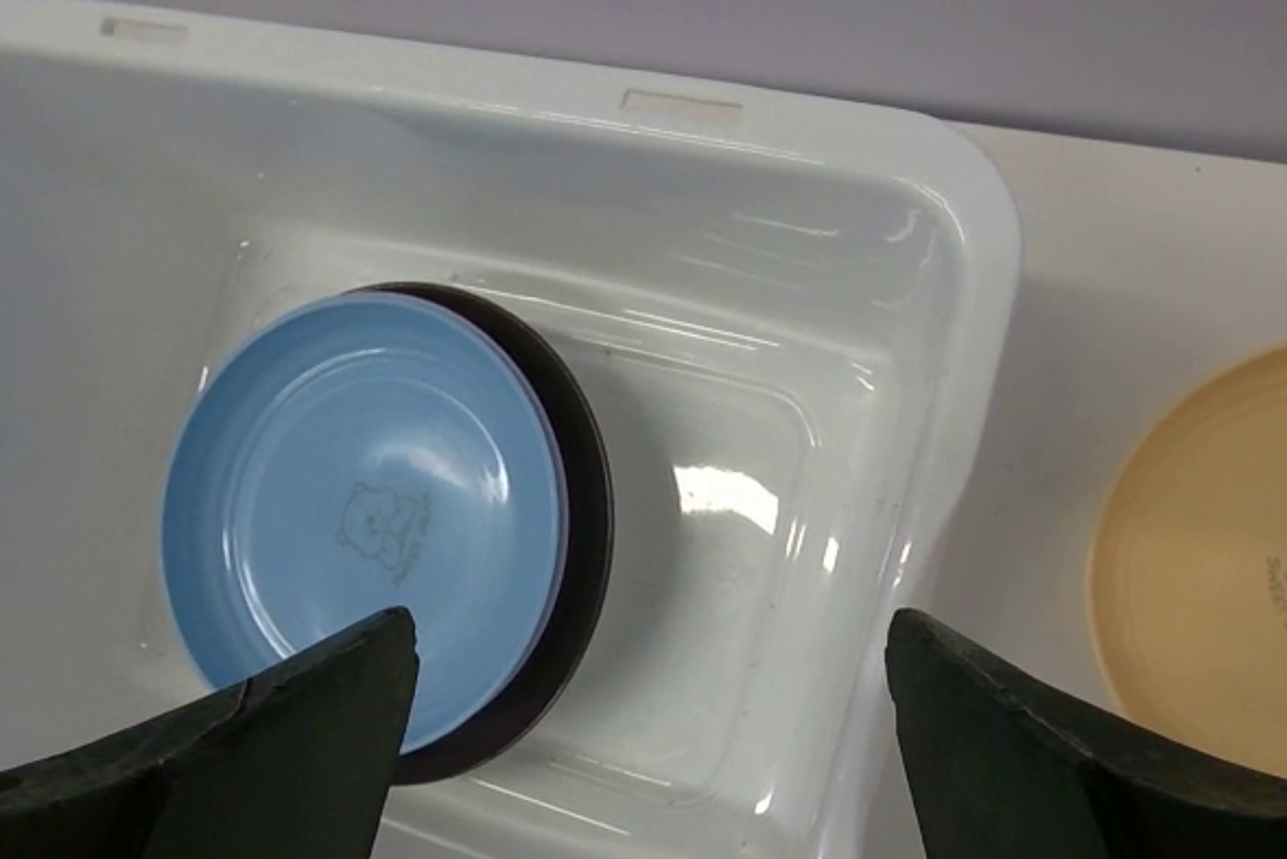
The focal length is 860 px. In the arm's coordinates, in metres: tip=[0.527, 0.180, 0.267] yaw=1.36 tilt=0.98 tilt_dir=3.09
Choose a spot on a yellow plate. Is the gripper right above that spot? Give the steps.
Yellow plate: at (1224, 551)
Going straight down, the gripper lands at: (799, 606)
Error right in the image: about 0.172 m
Error up in the image: about 0.023 m
Image right, in the arm's axes = (cos(yaw), sin(yaw)) = (cos(1.36), sin(1.36)) = (0.209, 0.978)
Image up, in the arm's axes = (-sin(yaw), cos(yaw)) = (-0.978, 0.209)
Move = error right * image right + error up * image up = 0.172 * (0.209, 0.978) + 0.023 * (-0.978, 0.209) = (0.013, 0.173) m
Goal = tip + move = (0.527, 0.180) + (0.013, 0.173) = (0.540, 0.353) m
Distance to move = sqrt(0.013^2 + 0.173^2) = 0.173 m
Lined up (within 0.02 m)? 0.173 >= 0.02, so no
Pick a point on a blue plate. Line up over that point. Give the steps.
Blue plate: at (365, 464)
Going straight down, the gripper lands at: (799, 606)
Error right in the image: about -0.190 m
Error up in the image: about 0.065 m
Image right, in the arm's axes = (cos(yaw), sin(yaw)) = (cos(1.36), sin(1.36)) = (0.209, 0.978)
Image up, in the arm's axes = (-sin(yaw), cos(yaw)) = (-0.978, 0.209)
Move = error right * image right + error up * image up = -0.190 * (0.209, 0.978) + 0.065 * (-0.978, 0.209) = (-0.103, -0.172) m
Goal = tip + move = (0.527, 0.180) + (-0.103, -0.172) = (0.424, 0.008) m
Distance to move = sqrt((-0.103)^2 + (-0.172)^2) = 0.200 m
Lined up already (within 0.02 m)? 0.200 >= 0.02, so no
